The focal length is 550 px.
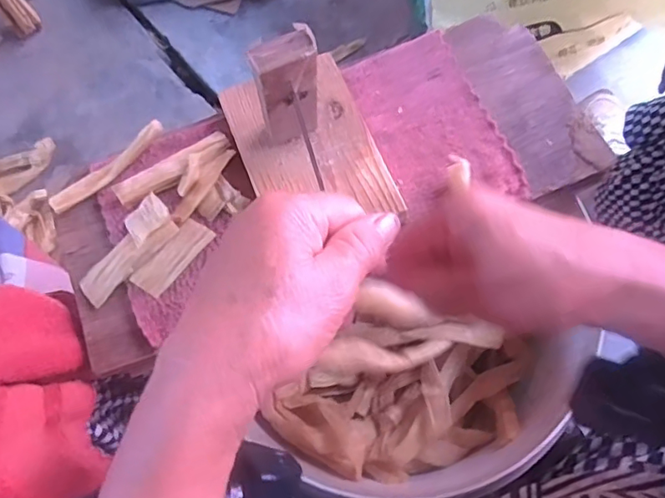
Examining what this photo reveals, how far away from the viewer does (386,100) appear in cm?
42.2

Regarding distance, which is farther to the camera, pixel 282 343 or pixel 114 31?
pixel 114 31

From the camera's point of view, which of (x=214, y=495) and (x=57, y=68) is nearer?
(x=214, y=495)

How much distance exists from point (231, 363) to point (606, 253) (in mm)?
163

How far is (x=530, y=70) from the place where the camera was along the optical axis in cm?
42.2

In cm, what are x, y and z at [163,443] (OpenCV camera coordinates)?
(-6.2, 7.1, 20.1)

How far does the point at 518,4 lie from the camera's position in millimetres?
664

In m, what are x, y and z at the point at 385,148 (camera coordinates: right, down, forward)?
(0.039, -0.074, 0.404)

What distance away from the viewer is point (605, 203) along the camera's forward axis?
0.59 m

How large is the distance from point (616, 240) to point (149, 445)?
21.0cm

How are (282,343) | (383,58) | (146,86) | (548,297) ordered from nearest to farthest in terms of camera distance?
(282,343)
(548,297)
(383,58)
(146,86)

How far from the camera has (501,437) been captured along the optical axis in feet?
1.40

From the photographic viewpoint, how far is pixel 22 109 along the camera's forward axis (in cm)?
81.6

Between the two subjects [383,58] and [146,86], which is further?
[146,86]

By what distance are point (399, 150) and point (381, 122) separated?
0.096 feet

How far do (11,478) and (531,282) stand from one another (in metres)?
0.25

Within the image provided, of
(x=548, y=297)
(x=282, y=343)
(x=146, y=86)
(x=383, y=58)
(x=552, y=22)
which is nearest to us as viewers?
(x=282, y=343)

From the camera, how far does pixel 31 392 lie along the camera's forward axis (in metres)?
0.33

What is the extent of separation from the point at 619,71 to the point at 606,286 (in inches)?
27.32

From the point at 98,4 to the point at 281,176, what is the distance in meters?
0.69

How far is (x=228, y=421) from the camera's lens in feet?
0.68

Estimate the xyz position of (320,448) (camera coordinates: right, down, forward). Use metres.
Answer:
(-0.009, 0.151, 0.416)

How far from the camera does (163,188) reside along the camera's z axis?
15.64 inches
